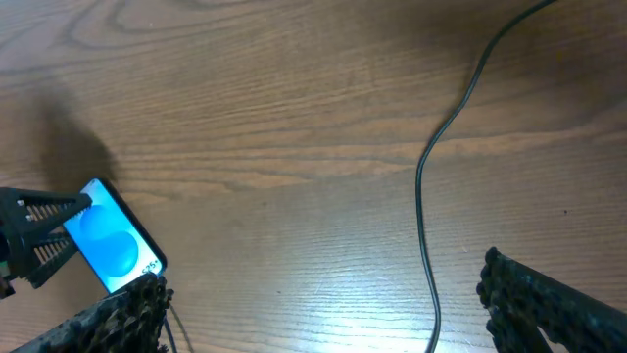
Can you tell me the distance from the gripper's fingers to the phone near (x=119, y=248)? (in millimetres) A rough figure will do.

383 millimetres

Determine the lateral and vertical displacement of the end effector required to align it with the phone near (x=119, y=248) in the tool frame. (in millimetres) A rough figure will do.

left: 239 millimetres, then down: 174 millimetres

